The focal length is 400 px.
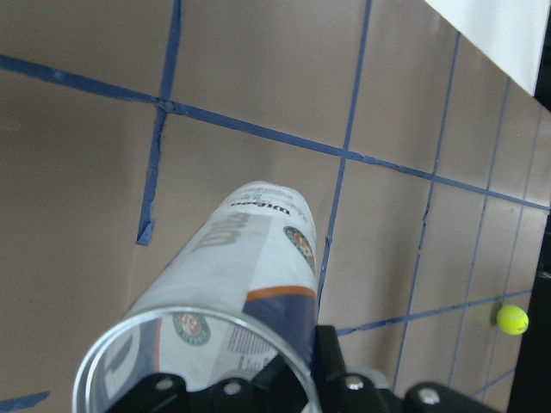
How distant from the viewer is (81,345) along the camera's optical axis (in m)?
0.32

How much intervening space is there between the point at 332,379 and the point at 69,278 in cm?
25.4

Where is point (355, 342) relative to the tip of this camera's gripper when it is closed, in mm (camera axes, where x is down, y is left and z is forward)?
(141, -99, 419)

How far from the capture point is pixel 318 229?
485mm

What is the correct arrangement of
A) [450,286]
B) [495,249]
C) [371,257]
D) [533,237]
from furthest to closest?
[533,237] → [495,249] → [450,286] → [371,257]

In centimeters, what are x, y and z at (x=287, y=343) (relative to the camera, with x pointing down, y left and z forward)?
(4.5, -0.3, 13.0)

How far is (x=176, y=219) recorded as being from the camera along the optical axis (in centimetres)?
35.5

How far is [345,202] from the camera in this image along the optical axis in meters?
0.51

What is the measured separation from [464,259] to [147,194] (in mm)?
677

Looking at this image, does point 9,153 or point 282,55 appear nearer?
point 9,153

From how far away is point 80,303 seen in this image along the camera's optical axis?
0.31 metres

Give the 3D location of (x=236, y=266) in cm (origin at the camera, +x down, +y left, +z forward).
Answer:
(2.4, 1.7, 15.7)

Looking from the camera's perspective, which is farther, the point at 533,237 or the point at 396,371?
the point at 533,237

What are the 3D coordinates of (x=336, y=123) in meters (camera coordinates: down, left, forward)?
(-0.098, -0.068, 0.473)

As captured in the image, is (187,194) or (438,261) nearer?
(187,194)

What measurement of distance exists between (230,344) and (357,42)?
0.41m

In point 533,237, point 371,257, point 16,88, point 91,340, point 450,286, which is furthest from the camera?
point 533,237

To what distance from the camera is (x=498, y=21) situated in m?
0.75

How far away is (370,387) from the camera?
11.2cm

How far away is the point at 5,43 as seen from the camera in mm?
252

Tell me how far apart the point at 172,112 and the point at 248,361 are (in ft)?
0.75

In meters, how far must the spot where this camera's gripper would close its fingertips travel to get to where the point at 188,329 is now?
0.06

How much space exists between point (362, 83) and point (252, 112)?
0.17 metres

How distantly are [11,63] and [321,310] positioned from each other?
0.41m

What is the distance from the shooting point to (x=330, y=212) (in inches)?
19.42

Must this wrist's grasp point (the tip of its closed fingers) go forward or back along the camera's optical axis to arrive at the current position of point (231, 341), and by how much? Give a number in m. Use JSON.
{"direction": "forward", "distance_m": 0.026}

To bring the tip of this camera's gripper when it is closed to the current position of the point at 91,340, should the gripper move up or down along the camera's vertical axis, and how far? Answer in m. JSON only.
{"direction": "down", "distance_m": 0.051}
